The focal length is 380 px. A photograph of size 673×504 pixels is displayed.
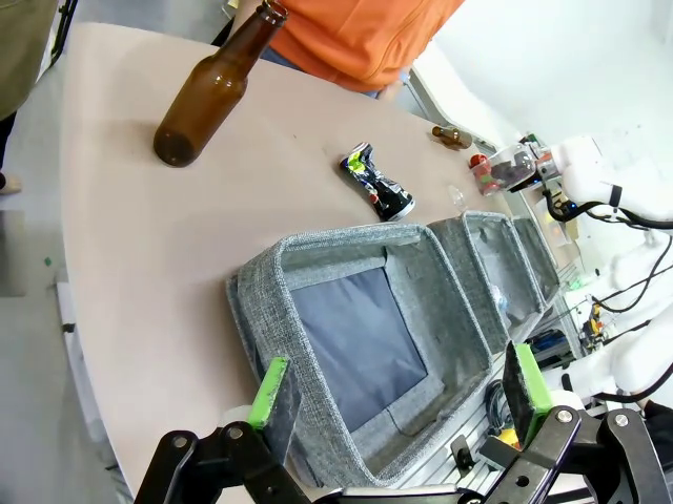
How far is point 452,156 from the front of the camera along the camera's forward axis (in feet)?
3.232

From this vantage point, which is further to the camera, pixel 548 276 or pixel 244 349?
pixel 548 276

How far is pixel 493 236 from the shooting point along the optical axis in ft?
2.628

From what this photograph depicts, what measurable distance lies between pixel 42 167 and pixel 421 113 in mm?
1320

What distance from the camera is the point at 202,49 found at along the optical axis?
48.4cm

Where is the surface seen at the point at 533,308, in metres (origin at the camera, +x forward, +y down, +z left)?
(0.752, 0.110, -0.430)

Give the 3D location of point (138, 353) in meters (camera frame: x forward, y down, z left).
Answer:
(0.276, 0.078, 0.162)

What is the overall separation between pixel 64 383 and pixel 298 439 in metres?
0.960

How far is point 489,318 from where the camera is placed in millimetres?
517

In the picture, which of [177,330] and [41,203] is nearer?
[177,330]

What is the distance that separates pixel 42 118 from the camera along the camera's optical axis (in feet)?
3.414

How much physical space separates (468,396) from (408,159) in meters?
0.516

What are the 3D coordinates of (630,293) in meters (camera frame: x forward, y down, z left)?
(2.262, 0.270, -2.217)

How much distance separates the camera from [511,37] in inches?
110.68

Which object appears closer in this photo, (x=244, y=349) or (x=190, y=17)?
(x=244, y=349)

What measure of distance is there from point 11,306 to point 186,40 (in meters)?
0.941

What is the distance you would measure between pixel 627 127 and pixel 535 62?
1170 millimetres

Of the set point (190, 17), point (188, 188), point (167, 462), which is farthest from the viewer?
point (190, 17)

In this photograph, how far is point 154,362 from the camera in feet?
0.924

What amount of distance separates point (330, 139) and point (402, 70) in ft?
1.091

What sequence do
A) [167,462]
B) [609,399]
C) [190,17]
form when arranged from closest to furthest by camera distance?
1. [167,462]
2. [609,399]
3. [190,17]

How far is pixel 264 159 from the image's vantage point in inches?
18.65

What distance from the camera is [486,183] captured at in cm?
100.2
